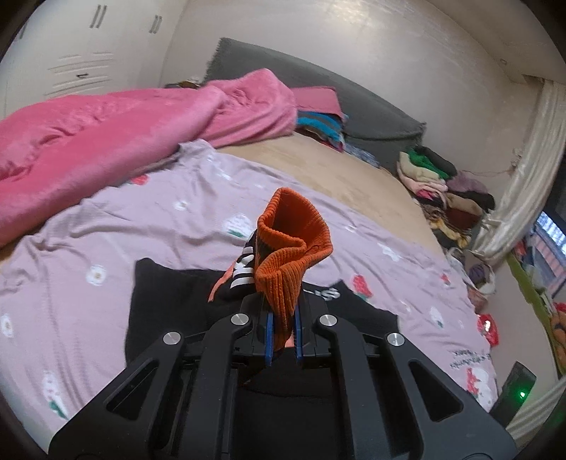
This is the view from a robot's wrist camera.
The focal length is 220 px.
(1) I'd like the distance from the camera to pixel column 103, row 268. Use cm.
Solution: 24.6
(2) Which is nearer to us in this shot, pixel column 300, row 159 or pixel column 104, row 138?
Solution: pixel column 104, row 138
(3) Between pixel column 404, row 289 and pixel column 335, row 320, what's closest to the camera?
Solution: pixel column 335, row 320
